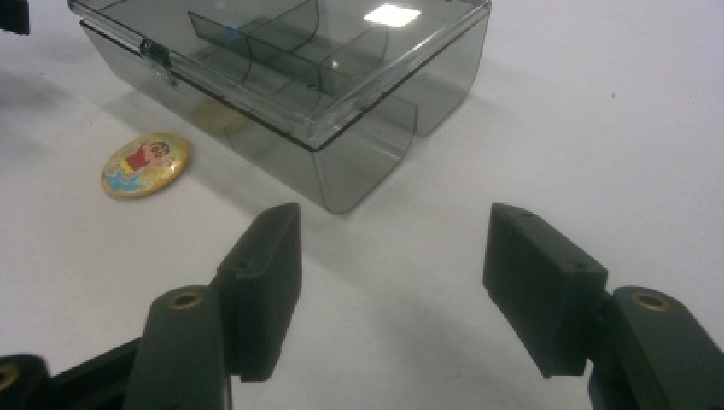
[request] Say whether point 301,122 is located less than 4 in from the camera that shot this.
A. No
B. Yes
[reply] A
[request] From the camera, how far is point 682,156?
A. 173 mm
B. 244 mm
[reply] A
